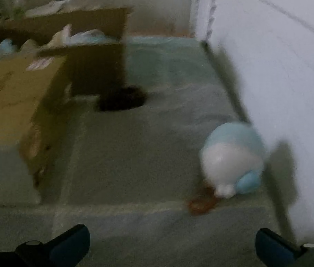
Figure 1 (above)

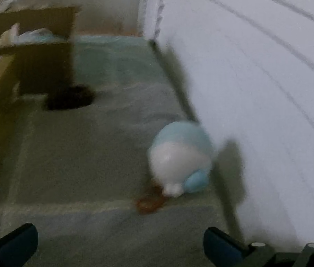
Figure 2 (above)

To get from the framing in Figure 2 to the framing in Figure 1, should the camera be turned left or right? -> left
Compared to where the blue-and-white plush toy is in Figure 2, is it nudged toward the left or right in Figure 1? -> right
